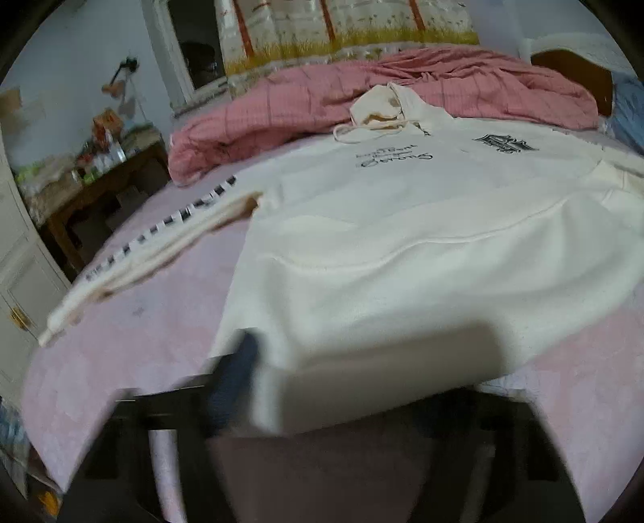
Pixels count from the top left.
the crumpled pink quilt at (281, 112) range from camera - 0.528 m
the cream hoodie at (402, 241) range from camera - 0.161 m
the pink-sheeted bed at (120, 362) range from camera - 0.146 m
